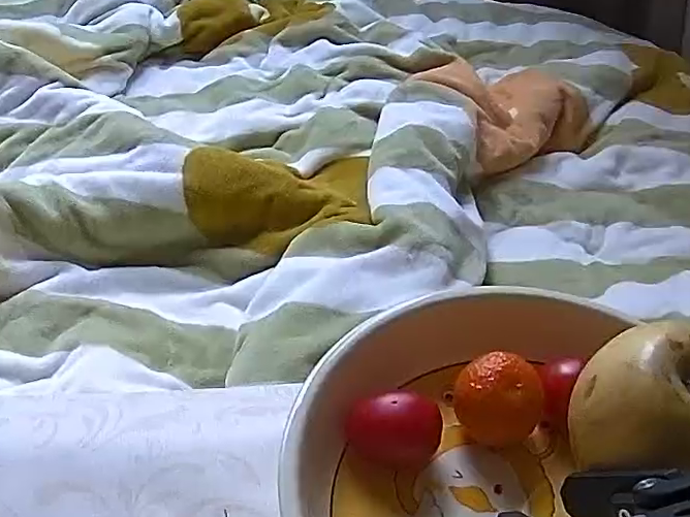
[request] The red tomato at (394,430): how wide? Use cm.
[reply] Close to 3.5 centimetres.
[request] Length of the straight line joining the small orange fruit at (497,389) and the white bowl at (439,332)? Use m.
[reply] Around 0.044 metres, point to point.
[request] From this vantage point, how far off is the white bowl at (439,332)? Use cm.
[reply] 30.6 centimetres or so.
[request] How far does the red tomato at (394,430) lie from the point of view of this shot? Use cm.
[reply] 26.8 centimetres from the camera.
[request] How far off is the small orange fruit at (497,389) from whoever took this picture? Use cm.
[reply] The depth is 27.1 centimetres.
